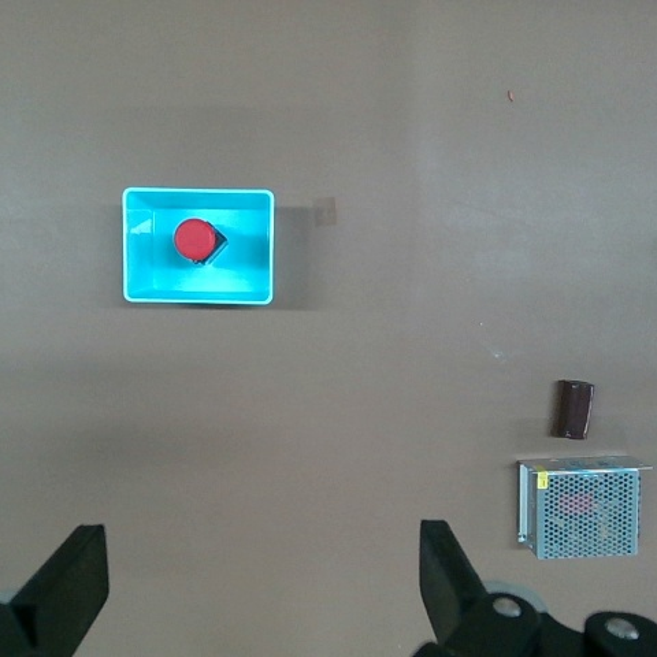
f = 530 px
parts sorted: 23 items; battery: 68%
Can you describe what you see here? On a plain grey surface there's a blue tray holding a part with a round red top, a dark brown cylinder, and a metal case full of small holes, with my black gripper parts along the bottom edge.
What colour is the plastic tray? Bright blue
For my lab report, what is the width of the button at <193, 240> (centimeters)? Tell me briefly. 4.2 cm, roughly.
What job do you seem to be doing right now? I seem to be sorting parts into a tray, with one already in it and others still outside.
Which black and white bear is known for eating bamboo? The giant panda
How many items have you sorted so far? I've sorted 23 items so far.
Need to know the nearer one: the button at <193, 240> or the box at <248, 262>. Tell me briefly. The button, I think.
